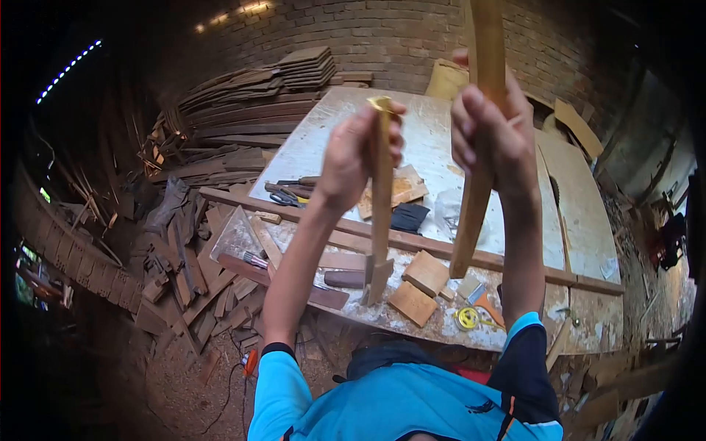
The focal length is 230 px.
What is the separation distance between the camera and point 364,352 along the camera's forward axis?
1.395 ft

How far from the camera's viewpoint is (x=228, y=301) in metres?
1.285

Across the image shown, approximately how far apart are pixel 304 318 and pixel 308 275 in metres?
1.135

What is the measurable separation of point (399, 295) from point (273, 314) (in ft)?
1.222

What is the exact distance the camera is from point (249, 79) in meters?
1.867

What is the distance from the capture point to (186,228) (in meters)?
1.493

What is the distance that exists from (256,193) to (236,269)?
0.312 metres

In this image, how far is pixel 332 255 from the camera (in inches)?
26.28

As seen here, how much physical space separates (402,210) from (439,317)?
32.4cm

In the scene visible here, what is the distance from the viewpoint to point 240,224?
0.764 meters

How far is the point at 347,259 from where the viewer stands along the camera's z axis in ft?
2.199

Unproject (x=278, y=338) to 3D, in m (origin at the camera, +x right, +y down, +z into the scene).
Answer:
(-0.107, 0.152, 0.268)

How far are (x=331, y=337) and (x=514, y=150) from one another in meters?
1.361

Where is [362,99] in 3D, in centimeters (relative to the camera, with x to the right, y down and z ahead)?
(3.0, -72.7, 113.3)

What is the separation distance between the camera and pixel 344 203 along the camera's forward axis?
9.20 inches

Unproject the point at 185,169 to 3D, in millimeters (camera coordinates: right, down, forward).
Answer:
(-2271, -767, 2275)

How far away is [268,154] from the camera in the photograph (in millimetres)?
1910
